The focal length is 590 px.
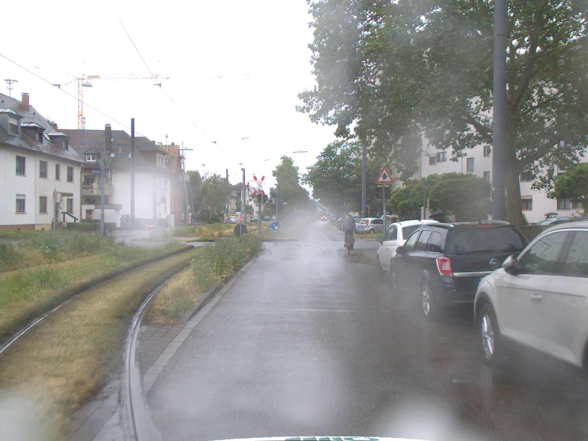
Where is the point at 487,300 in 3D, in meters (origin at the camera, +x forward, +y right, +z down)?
(6.86, 2.25, 0.88)

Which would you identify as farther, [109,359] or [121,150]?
[121,150]

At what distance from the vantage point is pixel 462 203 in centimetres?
4699

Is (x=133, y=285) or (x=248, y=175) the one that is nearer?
(x=133, y=285)

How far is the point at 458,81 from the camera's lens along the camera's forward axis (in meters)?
21.5

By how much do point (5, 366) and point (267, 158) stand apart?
111ft

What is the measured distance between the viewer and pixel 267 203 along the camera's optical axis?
39514mm

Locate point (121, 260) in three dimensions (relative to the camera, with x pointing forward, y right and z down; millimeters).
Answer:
(18228, -5278, 1175)

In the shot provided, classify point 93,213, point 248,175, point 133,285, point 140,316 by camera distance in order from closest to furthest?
point 140,316 → point 133,285 → point 248,175 → point 93,213

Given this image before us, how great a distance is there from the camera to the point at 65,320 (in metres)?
8.42

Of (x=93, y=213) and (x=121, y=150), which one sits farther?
(x=121, y=150)

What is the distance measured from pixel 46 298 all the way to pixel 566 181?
39183 millimetres

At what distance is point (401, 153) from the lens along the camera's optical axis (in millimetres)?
28313

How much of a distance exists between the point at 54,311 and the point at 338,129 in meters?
21.5

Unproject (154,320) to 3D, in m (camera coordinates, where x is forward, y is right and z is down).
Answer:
(8.69, -2.03, 1.39)

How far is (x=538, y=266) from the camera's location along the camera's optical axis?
5638 mm

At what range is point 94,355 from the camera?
249 inches

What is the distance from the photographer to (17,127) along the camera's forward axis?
46173 millimetres

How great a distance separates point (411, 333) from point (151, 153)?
7024 cm

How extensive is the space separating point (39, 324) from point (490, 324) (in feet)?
19.1

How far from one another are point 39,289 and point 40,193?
134 feet

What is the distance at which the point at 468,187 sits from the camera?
153 ft

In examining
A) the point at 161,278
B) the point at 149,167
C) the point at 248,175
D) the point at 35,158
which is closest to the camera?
the point at 161,278
